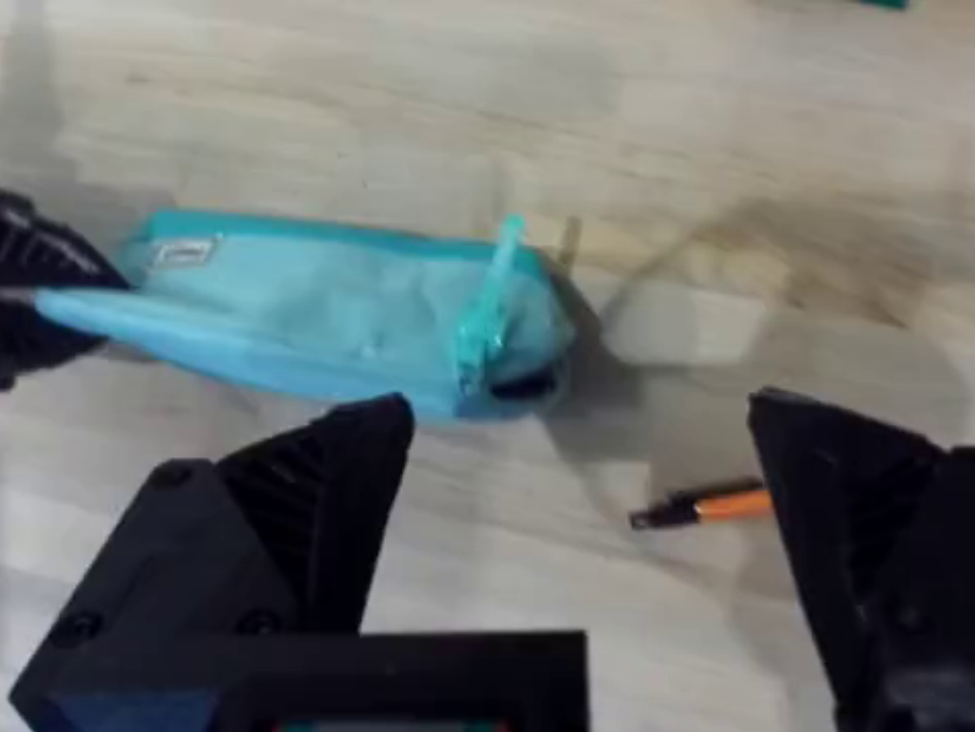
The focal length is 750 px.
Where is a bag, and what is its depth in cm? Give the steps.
Position in the image: (301, 317)
Opposite edges: (39, 312), (566, 319)
Apparent size = sqrt((566 - 39)^2 + (319 - 312)^2) = 527 px
Real size: about 21.7 cm
Depth = focal length * real size / apparent size = 750 * 21.7 / 527 = 30.9 cm
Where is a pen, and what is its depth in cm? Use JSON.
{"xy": [702, 508], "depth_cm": 35.1}
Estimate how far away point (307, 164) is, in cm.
38.1
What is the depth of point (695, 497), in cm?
35.8
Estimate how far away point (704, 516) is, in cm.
35.2
